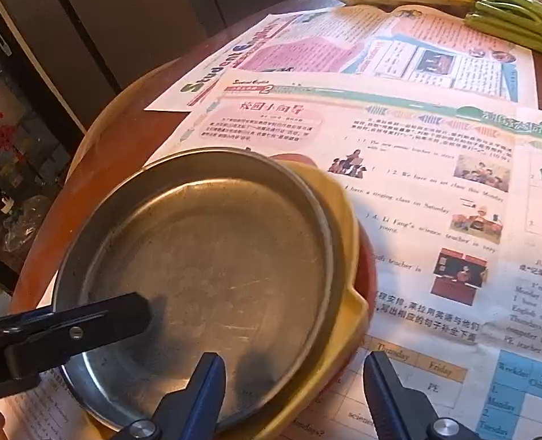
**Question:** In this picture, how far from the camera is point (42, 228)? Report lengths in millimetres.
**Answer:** 304mm, roughly.

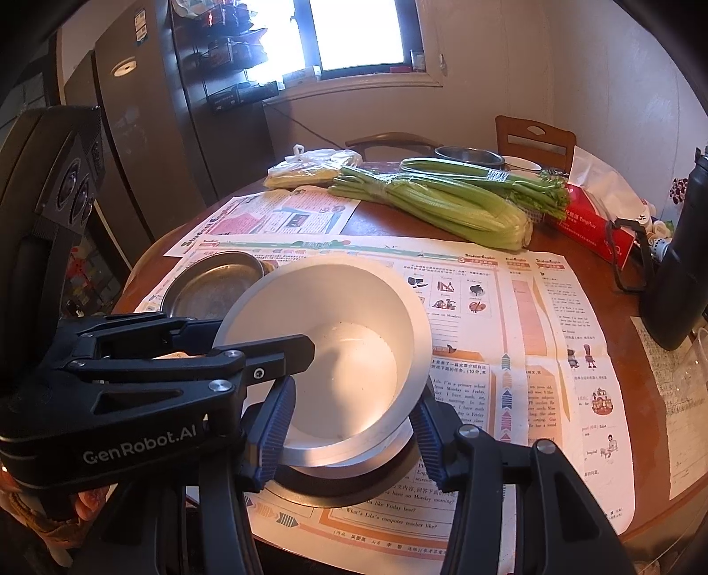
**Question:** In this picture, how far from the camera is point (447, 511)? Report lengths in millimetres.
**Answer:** 146mm, roughly.

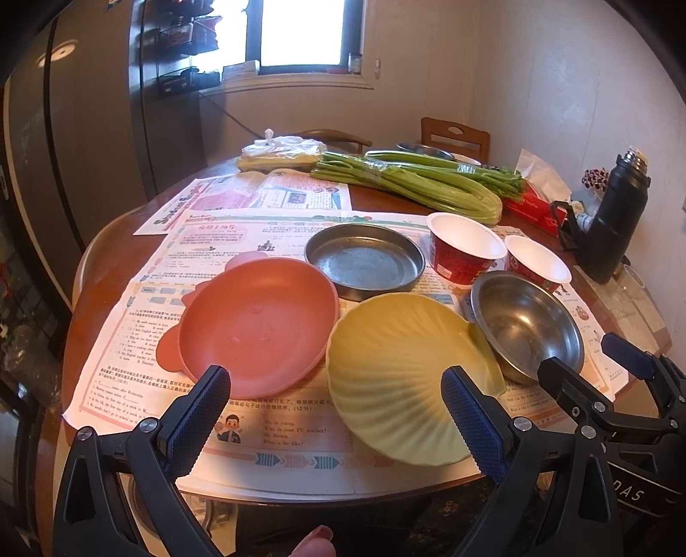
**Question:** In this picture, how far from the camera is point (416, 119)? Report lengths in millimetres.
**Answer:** 1222mm, roughly.

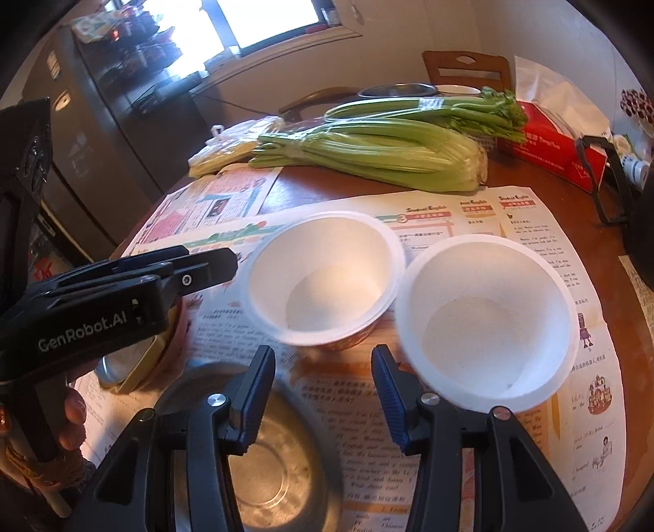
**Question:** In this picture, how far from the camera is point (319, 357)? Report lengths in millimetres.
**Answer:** 174mm, roughly.

